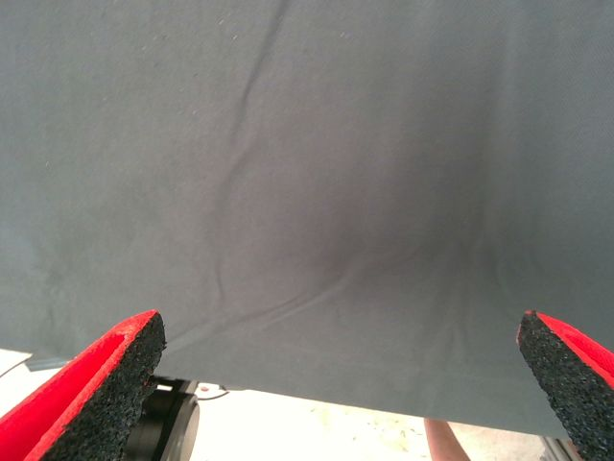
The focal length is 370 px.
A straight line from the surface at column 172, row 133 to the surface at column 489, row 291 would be 21.0 centimeters long.
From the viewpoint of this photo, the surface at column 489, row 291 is 23.1 centimeters away.
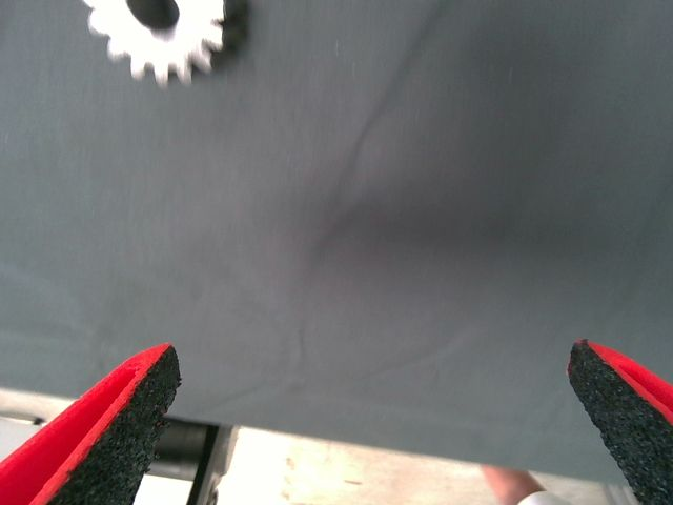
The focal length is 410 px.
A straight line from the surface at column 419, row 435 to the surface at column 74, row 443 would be 23.6 centimeters long.
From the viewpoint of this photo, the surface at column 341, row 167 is 16.3 centimeters away.
